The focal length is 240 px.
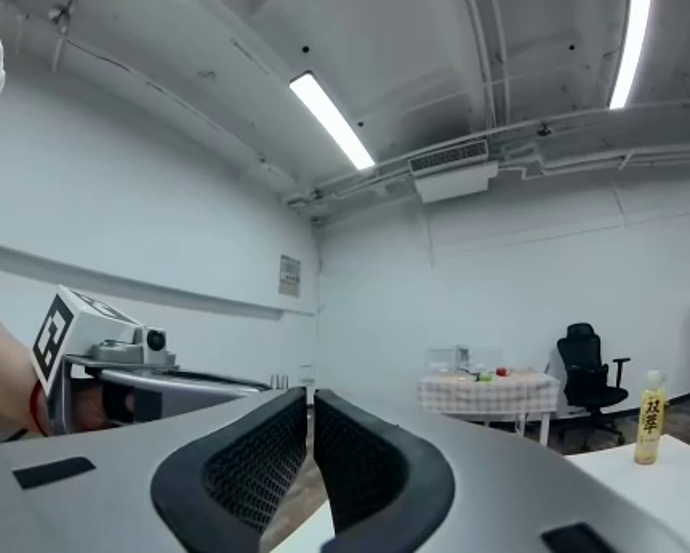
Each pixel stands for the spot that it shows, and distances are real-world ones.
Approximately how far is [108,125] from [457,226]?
12.525 feet

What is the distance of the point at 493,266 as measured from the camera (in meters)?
2.647

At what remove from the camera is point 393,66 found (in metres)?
1.713

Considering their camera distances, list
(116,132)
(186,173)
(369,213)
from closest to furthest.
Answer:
(116,132)
(186,173)
(369,213)

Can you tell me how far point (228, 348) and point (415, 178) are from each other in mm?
2710

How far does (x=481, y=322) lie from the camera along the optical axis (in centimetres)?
260.6

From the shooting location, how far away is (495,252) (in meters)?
2.667

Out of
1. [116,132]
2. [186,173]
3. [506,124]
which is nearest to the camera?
[116,132]

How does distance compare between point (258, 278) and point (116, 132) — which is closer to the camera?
point (116, 132)

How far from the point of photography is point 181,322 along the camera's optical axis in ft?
6.065

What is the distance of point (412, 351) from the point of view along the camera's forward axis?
114.09 inches

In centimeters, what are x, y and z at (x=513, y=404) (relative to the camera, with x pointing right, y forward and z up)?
(114.6, 137.7, -85.1)

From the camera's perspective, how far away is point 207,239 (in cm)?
209.2

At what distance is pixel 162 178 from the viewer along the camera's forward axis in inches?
66.72

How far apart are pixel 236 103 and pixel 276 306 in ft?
7.514

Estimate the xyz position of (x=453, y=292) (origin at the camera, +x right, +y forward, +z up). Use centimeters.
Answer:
(130.7, 281.8, -19.4)

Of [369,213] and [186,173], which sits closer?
[186,173]

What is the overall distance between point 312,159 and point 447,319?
8.251 feet

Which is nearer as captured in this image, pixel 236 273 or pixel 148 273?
pixel 148 273

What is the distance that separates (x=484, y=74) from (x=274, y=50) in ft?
5.945

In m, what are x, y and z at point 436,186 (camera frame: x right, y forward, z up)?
(1.071, 2.648, 1.023)

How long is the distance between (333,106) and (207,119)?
1155 mm

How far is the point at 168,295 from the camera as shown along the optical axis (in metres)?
1.770
